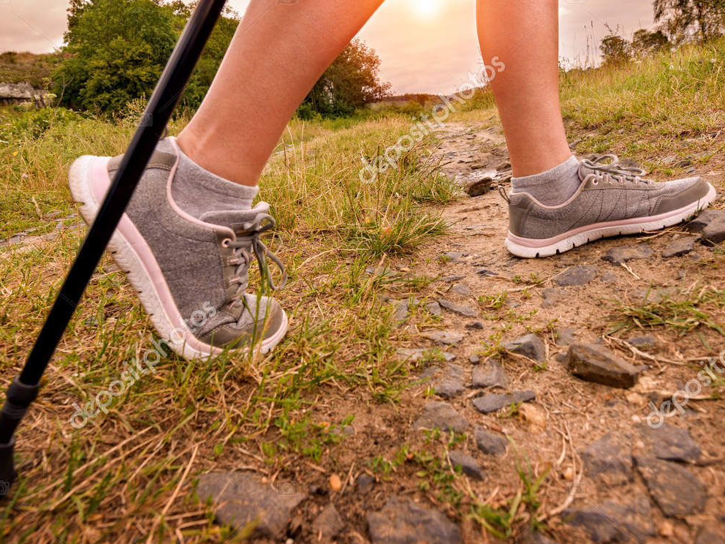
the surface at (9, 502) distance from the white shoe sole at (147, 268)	0.189 metres.
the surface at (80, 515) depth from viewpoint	0.344 metres.
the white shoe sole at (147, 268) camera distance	0.463 metres.
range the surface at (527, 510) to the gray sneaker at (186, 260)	0.339 metres.
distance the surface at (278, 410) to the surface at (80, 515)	0.154 metres.
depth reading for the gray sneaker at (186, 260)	0.478 metres.
